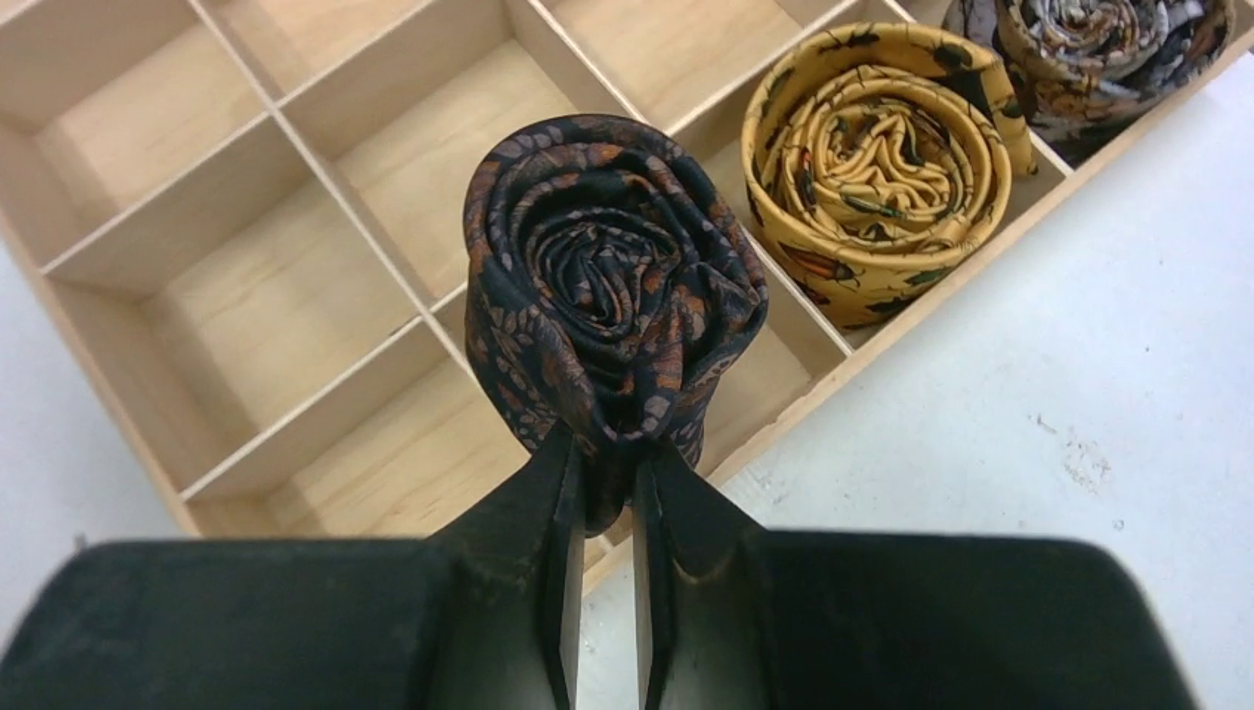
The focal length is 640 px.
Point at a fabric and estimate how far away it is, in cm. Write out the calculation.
Pixel: (615, 295)
Opposite edges: (483, 384), (730, 209)
Span in the image = √((730 - 483)² + (384 - 209)²) = 303 px
Real span ≈ 6.6 cm
Depth = focal length · real span / span in the image = 640 · 6.6 / 303 = 13.9 cm
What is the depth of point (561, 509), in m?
0.092
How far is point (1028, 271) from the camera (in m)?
0.278
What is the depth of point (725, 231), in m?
0.135
